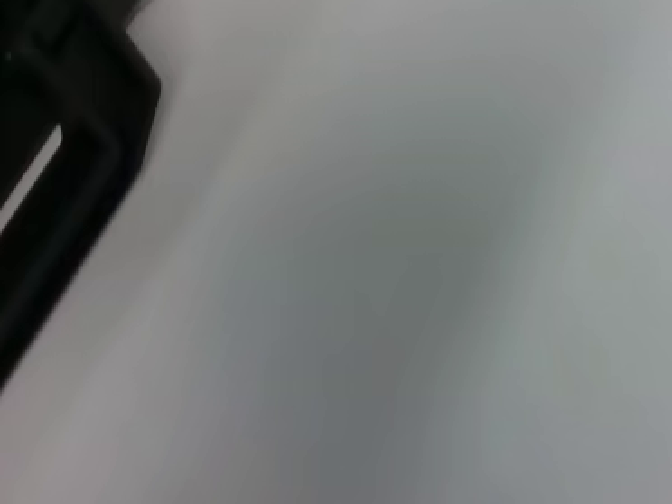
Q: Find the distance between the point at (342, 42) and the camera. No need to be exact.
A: The camera is 0.27 metres from the point at (342, 42).
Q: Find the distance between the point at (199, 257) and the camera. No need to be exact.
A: The camera is 0.26 metres from the point at (199, 257).
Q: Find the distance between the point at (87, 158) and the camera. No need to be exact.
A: The camera is 0.24 metres from the point at (87, 158).
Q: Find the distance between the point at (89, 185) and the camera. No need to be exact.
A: The camera is 0.24 metres from the point at (89, 185).
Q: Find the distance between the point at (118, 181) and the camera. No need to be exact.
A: The camera is 0.25 metres from the point at (118, 181).
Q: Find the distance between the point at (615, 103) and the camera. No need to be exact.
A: The camera is 0.27 metres from the point at (615, 103).
